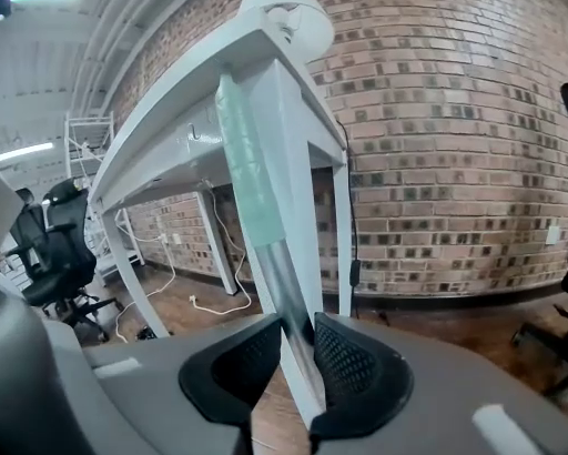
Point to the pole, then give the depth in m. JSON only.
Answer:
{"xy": [293, 330], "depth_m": 0.100}

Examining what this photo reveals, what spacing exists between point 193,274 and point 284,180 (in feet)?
4.806

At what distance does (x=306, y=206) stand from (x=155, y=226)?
1.765m

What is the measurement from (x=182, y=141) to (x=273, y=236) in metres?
0.139

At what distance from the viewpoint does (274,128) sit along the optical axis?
9.9cm

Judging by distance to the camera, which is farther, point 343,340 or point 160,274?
point 160,274

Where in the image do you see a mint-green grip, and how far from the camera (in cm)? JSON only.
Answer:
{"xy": [255, 190], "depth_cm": 9.7}

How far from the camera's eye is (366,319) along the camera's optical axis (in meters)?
0.669

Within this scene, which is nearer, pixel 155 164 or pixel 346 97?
pixel 155 164

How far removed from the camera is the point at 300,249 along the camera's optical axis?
0.129m

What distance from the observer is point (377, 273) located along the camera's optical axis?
658mm

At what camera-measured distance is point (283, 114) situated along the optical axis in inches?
3.75

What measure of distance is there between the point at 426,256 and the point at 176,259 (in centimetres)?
176.4

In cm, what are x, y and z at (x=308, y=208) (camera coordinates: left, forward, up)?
(-2.1, 13.7, 1.6)

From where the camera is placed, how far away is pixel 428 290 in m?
0.569

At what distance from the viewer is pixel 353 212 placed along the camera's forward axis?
625 mm

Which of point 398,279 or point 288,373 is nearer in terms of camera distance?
point 288,373

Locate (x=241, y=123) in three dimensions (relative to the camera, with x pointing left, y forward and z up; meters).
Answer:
(0.028, 0.095, 0.065)

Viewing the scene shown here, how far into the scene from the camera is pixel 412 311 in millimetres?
616
